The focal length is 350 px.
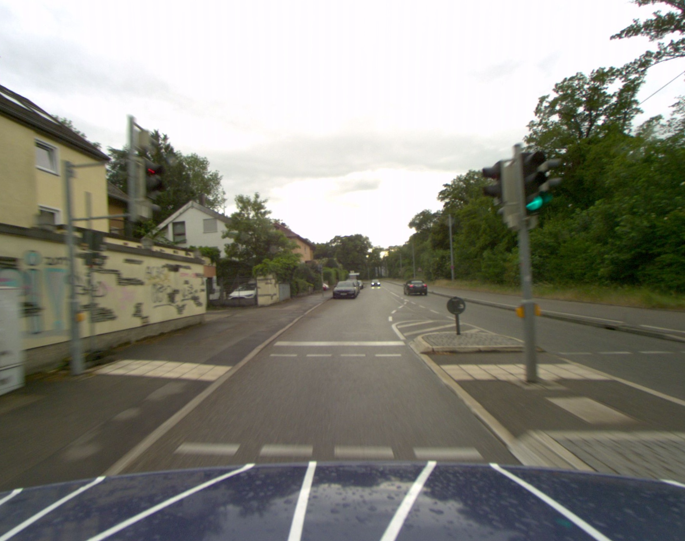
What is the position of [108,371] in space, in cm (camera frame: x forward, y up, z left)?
(583, -179, 416)

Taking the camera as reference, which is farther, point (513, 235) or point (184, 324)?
point (184, 324)

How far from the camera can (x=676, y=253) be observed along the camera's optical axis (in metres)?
14.8

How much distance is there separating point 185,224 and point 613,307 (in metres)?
33.0

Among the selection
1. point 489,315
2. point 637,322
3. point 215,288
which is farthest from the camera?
point 215,288

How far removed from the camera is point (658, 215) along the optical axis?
16386 mm

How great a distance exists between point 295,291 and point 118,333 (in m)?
20.8

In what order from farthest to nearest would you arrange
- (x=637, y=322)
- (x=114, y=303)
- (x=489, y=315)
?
(x=489, y=315) > (x=637, y=322) > (x=114, y=303)

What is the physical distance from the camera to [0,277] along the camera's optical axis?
469 centimetres

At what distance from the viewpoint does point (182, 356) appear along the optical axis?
279 inches

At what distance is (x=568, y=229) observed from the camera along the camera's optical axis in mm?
23142

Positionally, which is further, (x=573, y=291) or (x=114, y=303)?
(x=573, y=291)

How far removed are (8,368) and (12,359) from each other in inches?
5.3

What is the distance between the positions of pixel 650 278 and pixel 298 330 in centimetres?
1491

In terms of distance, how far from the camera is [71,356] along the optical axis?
5746 millimetres

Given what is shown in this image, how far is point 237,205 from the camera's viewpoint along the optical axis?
2693cm

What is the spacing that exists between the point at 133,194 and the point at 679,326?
13.3 metres

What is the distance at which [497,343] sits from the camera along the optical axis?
8.35m

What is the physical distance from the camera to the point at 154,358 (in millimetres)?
6839

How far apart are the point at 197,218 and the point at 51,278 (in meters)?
29.8

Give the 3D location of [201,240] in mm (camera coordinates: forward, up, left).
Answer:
(33256, 2850, 13863)

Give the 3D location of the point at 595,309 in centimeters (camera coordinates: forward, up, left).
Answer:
(1452, -157, -966)

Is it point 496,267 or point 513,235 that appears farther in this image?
point 496,267
